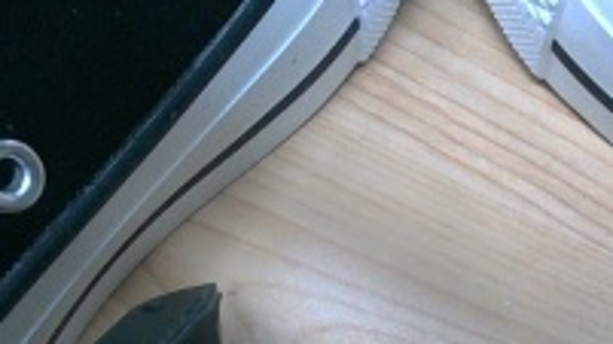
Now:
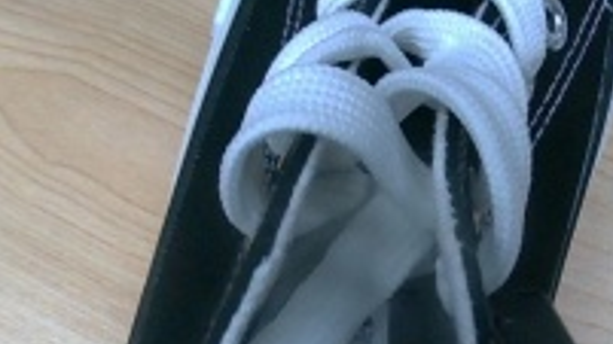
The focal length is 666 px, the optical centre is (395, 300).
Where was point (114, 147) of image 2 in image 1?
out of view
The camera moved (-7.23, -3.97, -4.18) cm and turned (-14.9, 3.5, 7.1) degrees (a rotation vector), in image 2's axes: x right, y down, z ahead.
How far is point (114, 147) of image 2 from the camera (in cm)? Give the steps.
In image 1: out of view, so can't triangulate
Estimated depth ≈ 16.3 cm
